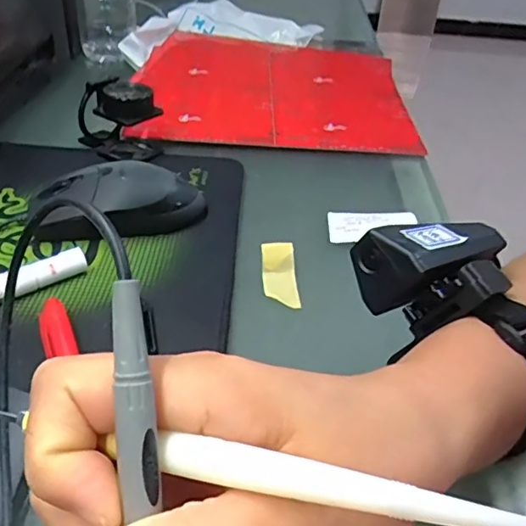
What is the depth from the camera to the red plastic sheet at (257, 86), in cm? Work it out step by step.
Edge pixels: (131, 80), (403, 104)
Real span parallel to the image plane ≈ 29.1 cm
Span in the image = √((403 − 131)² + (104 − 80)²) = 273 px
Focal length ≈ 540 px
Distance = focal length × real span / span in the image = 540 × 29.1 / 273 = 57.6 cm
